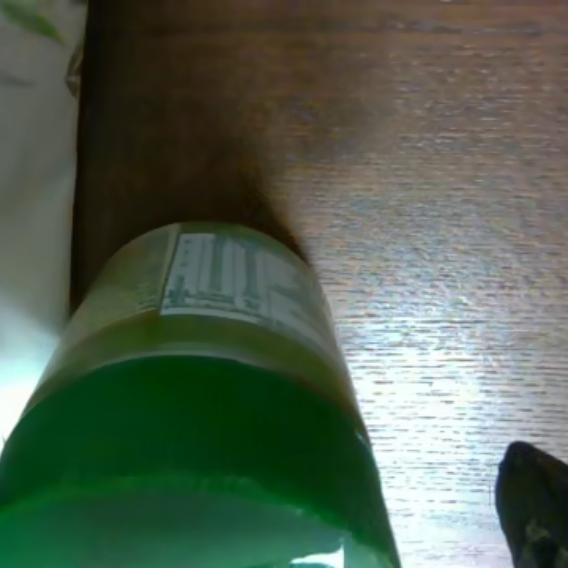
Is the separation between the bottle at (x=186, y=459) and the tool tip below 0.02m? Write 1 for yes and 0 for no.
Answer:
0
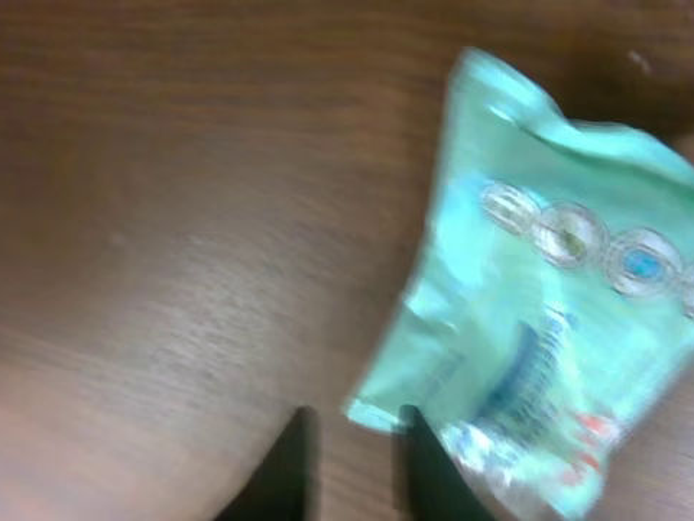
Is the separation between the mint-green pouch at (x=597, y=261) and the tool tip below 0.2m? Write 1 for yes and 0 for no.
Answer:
1
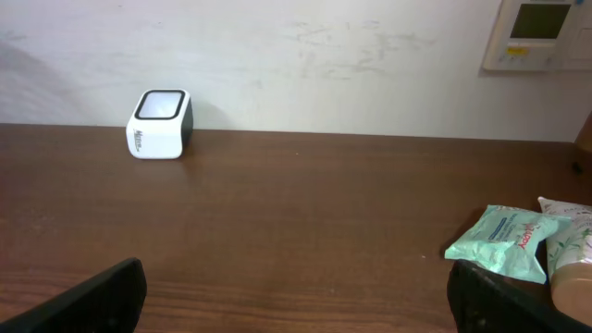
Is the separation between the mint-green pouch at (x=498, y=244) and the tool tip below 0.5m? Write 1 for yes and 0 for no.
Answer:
1
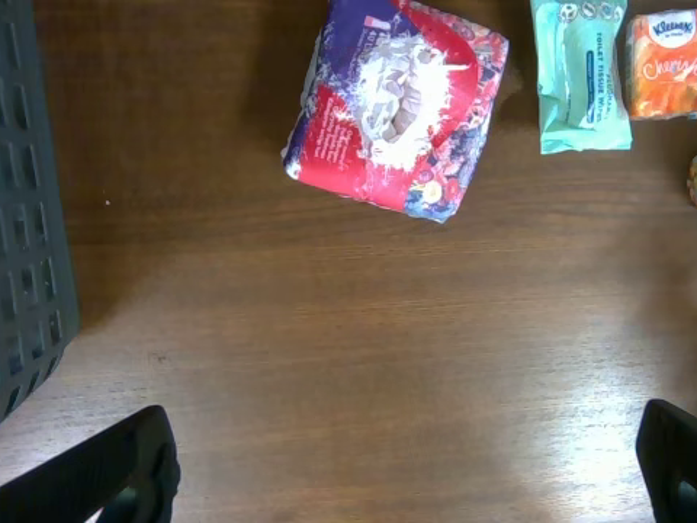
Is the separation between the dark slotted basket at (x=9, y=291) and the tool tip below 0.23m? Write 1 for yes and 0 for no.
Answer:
0
